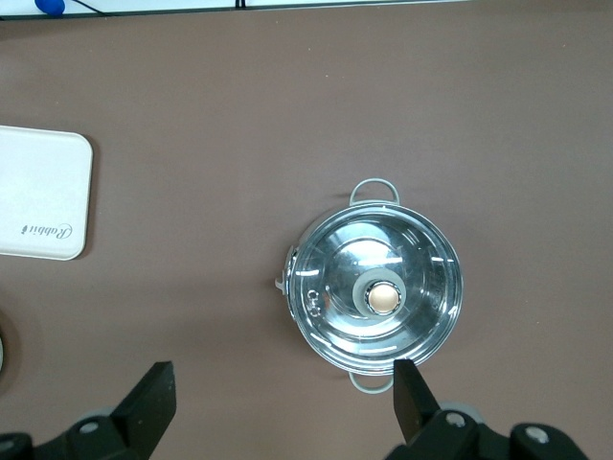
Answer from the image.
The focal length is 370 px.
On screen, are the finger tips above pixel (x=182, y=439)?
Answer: yes
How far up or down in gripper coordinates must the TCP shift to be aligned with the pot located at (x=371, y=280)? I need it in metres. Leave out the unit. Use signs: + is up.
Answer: -0.040
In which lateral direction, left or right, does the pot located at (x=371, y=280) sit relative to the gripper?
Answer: right
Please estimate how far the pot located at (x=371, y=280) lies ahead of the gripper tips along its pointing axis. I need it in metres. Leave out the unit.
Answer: 0.312
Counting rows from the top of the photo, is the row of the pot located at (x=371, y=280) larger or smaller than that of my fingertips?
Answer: smaller
